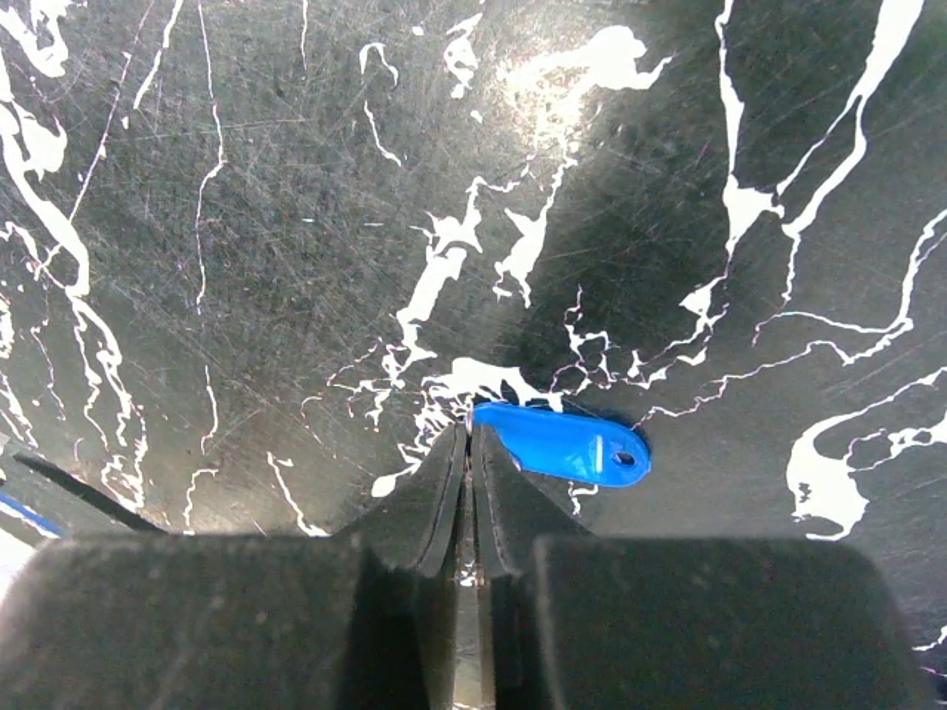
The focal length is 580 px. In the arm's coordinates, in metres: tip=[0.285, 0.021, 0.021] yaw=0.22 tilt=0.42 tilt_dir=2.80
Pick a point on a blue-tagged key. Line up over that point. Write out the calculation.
Blue-tagged key: at (570, 447)
Spot straight below the gripper: (480, 416)
Gap right in the image ≈ 0.025 m
Gap up in the image ≈ 0.000 m
Image right, in the arm's axes = (cos(yaw), sin(yaw)) = (cos(0.22), sin(0.22)) = (0.976, 0.218)
Image up, in the arm's axes = (-sin(yaw), cos(yaw)) = (-0.218, 0.976)
Move = gap right × image right + gap up × image up = 0.025 × (0.976, 0.218) + 0.000 × (-0.218, 0.976) = (0.024, 0.005) m
Goal = tip + move = (0.285, 0.021) + (0.024, 0.005) = (0.309, 0.026) m
Distance to move = √(0.024² + 0.005²) = 0.025 m
Lined up to begin with (within 0.02 m)? 0.025 ≥ 0.02, so no
